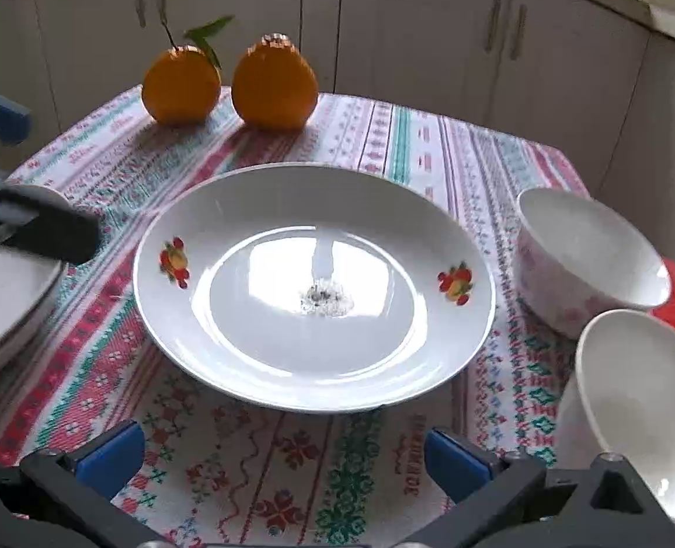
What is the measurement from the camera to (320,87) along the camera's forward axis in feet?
3.265

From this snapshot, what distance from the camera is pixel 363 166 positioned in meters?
0.360

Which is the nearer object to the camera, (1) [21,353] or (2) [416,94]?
(1) [21,353]

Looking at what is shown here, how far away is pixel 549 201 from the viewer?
0.263 metres

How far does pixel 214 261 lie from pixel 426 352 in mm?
129

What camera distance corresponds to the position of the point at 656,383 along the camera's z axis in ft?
0.576

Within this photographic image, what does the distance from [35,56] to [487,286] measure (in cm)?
134.3

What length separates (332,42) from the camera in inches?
36.05

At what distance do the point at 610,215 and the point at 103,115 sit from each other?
489 millimetres

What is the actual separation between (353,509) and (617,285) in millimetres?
223

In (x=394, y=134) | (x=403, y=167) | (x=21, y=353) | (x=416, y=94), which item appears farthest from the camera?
(x=416, y=94)

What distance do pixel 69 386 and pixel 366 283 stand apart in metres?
0.165

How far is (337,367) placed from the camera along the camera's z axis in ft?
0.656

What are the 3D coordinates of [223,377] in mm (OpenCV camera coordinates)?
(-44, 40, 162)

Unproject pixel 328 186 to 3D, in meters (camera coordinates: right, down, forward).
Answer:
(-0.005, -0.057, 0.278)

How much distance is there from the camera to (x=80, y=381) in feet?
0.575

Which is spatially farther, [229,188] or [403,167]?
[403,167]

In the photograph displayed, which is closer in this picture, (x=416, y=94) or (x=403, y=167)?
(x=403, y=167)

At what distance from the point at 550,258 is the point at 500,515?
0.165m

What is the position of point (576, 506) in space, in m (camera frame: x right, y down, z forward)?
(0.046, 0.040, 0.063)

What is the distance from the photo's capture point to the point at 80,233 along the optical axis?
0.351 ft

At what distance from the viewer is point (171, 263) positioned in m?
0.215

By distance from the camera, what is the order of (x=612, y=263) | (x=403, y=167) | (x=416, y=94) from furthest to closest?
(x=416, y=94), (x=403, y=167), (x=612, y=263)
